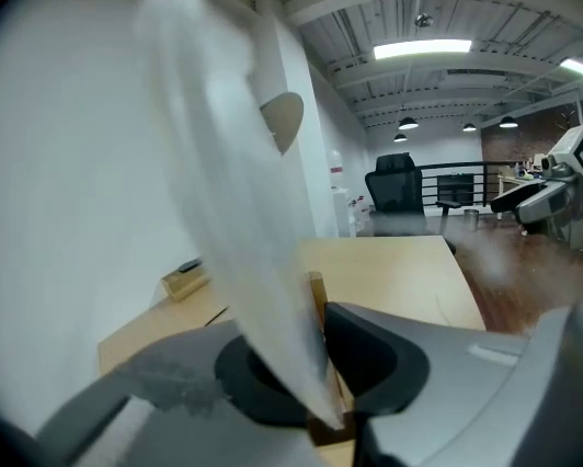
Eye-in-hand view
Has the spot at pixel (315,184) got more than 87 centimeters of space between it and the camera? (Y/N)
Y.
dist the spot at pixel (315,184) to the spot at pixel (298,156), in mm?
Approximately 263 millimeters.
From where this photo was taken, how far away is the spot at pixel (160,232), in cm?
Approximately 58.7 centimeters.
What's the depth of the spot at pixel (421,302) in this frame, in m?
Approximately 0.317 meters.
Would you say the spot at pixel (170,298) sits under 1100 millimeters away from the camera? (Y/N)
Y.
